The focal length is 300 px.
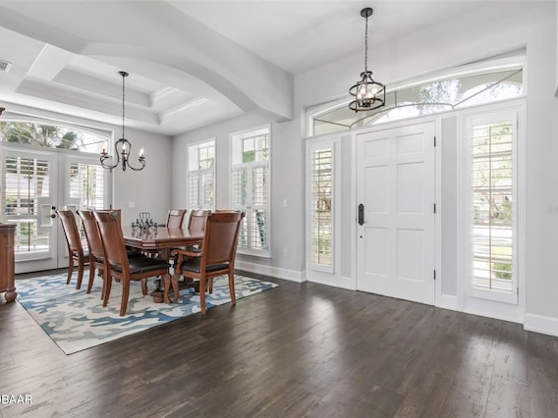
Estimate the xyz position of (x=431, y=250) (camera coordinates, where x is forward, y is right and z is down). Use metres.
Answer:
(3.51, 1.73, 0.48)

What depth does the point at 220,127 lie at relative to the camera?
5.97 meters

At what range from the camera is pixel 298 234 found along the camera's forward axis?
15.3 feet

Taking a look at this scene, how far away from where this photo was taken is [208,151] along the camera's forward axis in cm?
637

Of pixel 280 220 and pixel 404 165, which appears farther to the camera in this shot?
pixel 280 220

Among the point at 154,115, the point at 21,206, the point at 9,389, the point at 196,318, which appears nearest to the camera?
the point at 9,389

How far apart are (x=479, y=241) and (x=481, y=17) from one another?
7.50ft

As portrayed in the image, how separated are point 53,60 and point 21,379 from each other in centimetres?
340

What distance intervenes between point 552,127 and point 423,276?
1863 mm

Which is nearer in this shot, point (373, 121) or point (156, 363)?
point (156, 363)

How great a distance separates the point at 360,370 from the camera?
6.90ft

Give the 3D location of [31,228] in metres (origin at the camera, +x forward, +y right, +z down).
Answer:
(4.97, -4.18, 0.32)

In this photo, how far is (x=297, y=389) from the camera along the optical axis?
6.16ft

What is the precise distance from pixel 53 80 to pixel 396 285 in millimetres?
5582

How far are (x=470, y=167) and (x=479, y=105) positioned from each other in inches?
25.1

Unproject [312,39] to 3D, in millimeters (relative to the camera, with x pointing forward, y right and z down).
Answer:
(3691, 408, -2056)

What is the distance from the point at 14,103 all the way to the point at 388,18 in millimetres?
5600

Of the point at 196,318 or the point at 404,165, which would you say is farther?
the point at 404,165

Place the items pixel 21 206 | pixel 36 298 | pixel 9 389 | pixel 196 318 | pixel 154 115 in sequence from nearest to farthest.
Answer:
pixel 9 389 → pixel 196 318 → pixel 36 298 → pixel 21 206 → pixel 154 115

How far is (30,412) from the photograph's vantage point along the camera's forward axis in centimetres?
160

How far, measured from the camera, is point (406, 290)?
371 cm

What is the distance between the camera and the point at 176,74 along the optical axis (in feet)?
12.5

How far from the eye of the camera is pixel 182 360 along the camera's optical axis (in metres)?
2.18
